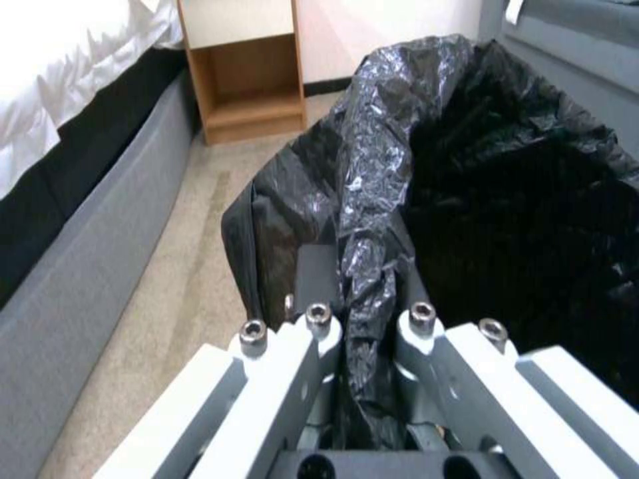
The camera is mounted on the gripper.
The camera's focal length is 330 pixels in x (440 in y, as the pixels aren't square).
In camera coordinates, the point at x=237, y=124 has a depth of 126.4 centimeters.
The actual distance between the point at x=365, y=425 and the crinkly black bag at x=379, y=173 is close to 6.1 centimeters.
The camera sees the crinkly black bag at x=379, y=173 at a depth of 11.3 centimeters.
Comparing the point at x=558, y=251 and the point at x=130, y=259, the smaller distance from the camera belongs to the point at x=558, y=251.
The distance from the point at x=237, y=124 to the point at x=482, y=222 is 118.6 centimeters.
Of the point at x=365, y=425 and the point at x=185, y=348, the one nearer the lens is the point at x=365, y=425.
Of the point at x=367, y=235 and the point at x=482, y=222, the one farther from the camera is the point at x=482, y=222.
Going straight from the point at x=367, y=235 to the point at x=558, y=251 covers 16.9 centimeters.
